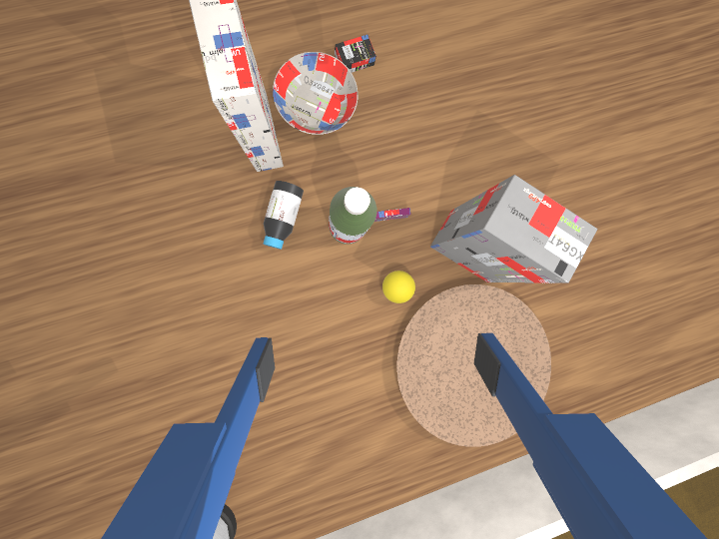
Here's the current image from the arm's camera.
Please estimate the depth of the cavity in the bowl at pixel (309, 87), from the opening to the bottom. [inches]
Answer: 1.3
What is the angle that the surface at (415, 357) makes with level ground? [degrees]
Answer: 29
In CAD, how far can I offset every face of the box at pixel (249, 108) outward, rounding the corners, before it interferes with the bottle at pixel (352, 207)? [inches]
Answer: 4.5
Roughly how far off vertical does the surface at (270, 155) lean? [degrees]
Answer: 0
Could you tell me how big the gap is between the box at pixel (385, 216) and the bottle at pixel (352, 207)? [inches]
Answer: 0.5
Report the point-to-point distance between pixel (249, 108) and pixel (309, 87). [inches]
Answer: 9.5
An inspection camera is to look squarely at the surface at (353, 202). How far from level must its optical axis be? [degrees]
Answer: 89
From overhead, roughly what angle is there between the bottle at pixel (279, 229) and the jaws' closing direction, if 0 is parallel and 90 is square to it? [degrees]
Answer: 74
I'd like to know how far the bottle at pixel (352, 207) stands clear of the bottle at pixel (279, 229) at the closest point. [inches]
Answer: 2.1
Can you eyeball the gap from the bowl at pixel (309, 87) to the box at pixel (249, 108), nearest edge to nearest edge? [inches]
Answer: 0.4
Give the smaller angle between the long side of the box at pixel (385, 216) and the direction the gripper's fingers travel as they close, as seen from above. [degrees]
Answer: 7
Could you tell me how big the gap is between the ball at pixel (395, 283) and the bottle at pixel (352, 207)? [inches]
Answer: 2.9
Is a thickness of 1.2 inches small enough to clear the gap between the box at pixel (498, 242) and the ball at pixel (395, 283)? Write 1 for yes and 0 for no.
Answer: 1
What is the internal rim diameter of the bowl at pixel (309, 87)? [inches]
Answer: 5.2
